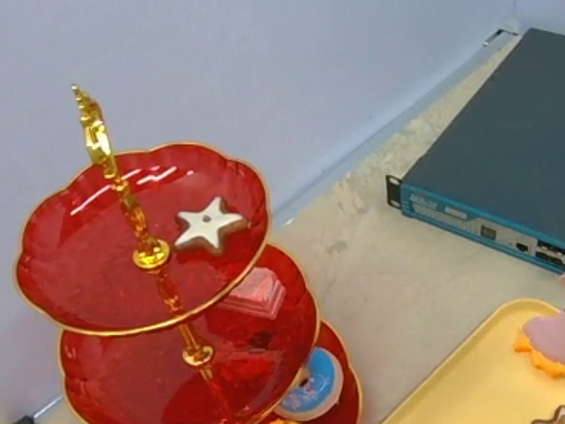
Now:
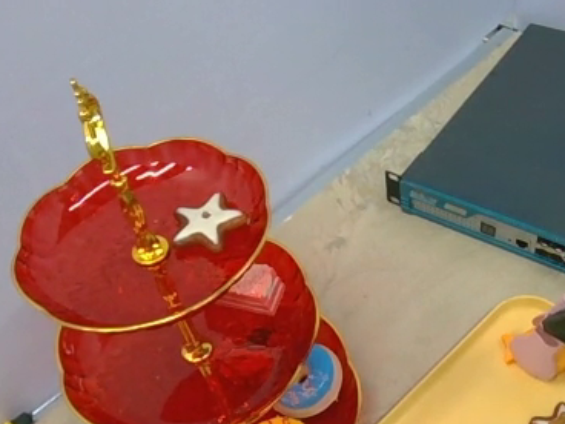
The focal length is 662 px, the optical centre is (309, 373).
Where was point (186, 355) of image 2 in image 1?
[187, 358]
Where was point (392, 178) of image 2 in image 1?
[392, 182]
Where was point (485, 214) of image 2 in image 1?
[485, 217]
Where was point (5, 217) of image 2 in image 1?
[6, 221]
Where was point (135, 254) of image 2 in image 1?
[137, 258]
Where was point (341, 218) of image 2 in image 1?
[342, 222]
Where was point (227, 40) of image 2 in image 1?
[228, 45]
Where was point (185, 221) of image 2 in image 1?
[185, 225]
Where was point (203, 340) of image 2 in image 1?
[204, 343]
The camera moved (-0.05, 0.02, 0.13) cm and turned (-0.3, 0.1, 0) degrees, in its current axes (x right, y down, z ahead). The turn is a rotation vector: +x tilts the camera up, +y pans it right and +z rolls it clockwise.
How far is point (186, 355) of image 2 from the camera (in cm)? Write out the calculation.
Same point in image 1: (187, 358)
Lens distortion: small
With the camera's turn undone = (187, 358) rotated by (0.3, -0.1, 0) degrees = (186, 355)
Parallax in x = 186 - 186 = 0 px, too small to triangulate
Depth by eye ≈ 49.6 cm
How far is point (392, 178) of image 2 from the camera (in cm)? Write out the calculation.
Same point in image 1: (392, 182)
Lens distortion: small
With the camera's turn undone = (392, 182) rotated by (0.3, -0.1, 0) degrees = (391, 178)
Parallax in x = 391 - 392 = -1 px, too small to triangulate
Depth by eye ≈ 67.3 cm
